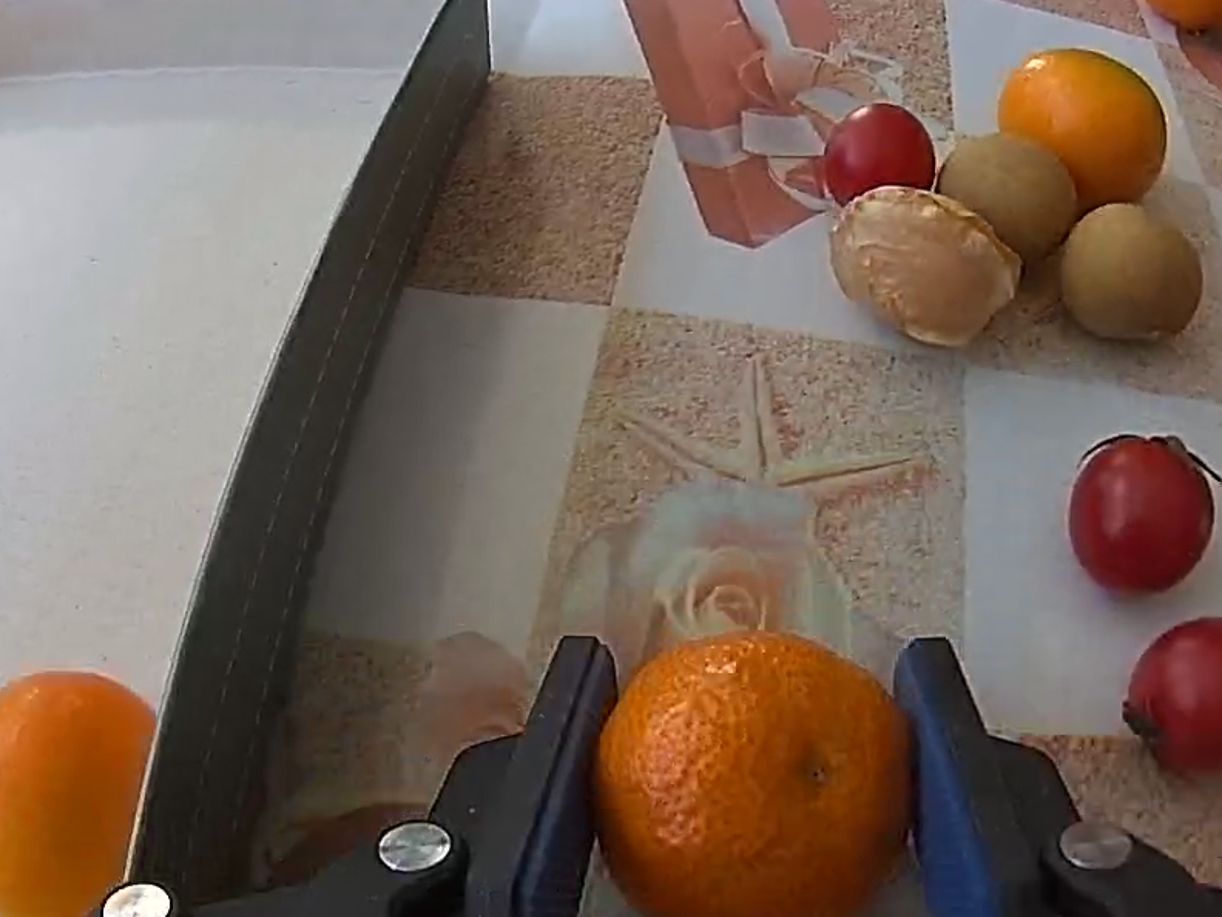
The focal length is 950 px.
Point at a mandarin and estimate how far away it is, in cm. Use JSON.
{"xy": [755, 791], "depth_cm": 9.3}
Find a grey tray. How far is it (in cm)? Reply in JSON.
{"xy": [343, 335], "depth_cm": 13.5}
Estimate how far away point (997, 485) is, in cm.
15.2
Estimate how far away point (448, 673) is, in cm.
12.7
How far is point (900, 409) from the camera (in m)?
0.158
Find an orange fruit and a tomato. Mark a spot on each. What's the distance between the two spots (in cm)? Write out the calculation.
Orange fruit: at (1086, 127), depth ≈ 16.7 cm
Tomato: at (878, 153), depth ≈ 16.8 cm
Gap across the image ≈ 4.1 cm
Depth gap = 16.8 - 16.7 = 0.1 cm
Straight-line distance = sqrt(gap across the image^2 + depth gap^2) = sqrt(4.1^2 + 0.1^2) = 4.1 cm
